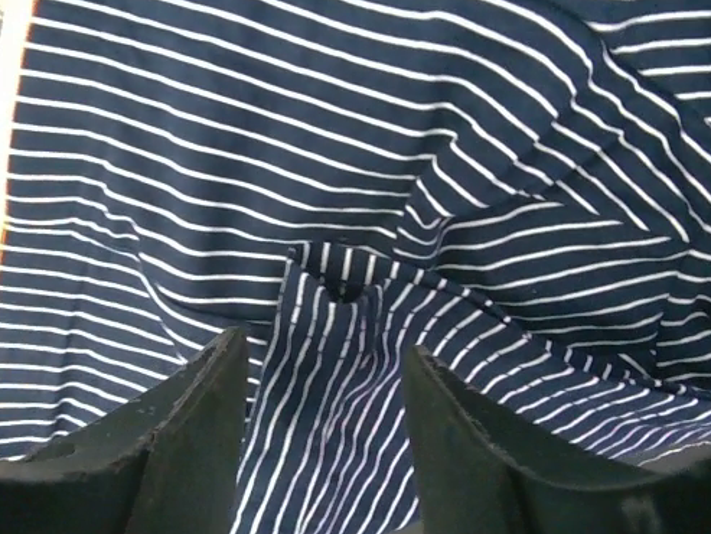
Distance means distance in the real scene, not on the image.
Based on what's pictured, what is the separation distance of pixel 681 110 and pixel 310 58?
0.096m

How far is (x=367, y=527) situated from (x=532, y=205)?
115 millimetres

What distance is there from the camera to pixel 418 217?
6.00 inches

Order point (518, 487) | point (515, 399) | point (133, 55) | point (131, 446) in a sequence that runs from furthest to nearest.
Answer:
point (515, 399)
point (133, 55)
point (131, 446)
point (518, 487)

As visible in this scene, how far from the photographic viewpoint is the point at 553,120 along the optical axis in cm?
14.6

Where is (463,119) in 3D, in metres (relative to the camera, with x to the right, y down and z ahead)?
(0.027, -0.038, 0.146)

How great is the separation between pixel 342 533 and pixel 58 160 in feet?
0.469

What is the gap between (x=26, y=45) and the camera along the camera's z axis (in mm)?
141

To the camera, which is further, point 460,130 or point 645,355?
point 645,355

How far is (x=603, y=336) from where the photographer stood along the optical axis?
16.6cm

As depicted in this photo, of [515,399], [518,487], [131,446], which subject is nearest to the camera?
[518,487]

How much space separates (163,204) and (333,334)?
0.188 feet

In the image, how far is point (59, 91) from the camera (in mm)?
143

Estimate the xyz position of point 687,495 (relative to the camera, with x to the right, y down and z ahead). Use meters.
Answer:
(0.019, 0.013, 0.034)

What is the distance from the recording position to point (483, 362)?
16.2 centimetres

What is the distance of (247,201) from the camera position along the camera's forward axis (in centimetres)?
14.9

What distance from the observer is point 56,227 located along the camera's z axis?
0.159 metres

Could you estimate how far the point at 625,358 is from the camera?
170 mm

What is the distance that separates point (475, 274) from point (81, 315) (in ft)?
0.389

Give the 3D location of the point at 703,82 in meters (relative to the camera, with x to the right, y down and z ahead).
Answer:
(0.087, -0.046, 0.147)

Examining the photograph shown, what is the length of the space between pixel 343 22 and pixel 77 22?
0.068m
